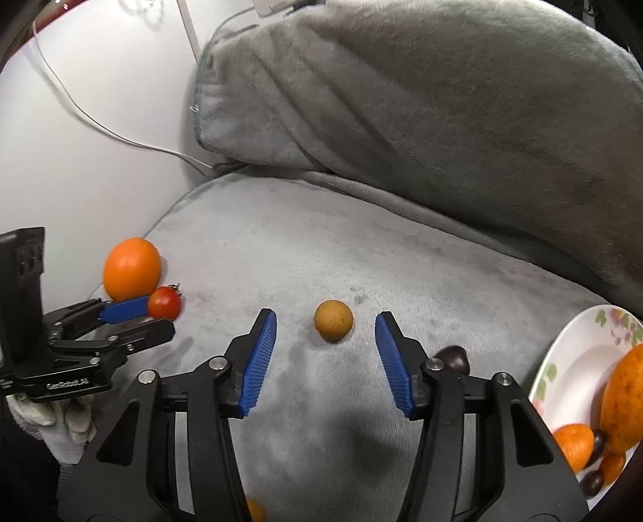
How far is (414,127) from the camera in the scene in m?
0.152

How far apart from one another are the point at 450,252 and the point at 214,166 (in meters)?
0.331

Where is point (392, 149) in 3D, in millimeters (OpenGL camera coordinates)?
(56, 84, -182)

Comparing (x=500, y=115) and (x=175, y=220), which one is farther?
(x=175, y=220)

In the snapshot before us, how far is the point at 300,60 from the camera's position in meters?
0.164

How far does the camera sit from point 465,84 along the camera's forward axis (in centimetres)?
10.2

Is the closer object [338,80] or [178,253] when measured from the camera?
[338,80]

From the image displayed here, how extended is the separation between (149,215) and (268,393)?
31.1cm

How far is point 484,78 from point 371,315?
0.168 metres

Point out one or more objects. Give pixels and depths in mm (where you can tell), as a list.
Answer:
- small matte brown fruit (333, 320): 141 mm
- glossy floral plate (570, 361)

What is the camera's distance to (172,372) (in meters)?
0.151

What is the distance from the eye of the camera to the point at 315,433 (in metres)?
0.114

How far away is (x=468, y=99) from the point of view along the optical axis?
0.357ft

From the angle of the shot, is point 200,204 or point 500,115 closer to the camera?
point 500,115

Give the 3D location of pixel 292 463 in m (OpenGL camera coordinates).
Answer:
(-0.017, -0.118, -0.102)

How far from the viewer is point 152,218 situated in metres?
0.302

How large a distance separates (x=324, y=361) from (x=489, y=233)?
0.166m

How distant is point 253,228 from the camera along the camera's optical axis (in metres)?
0.241
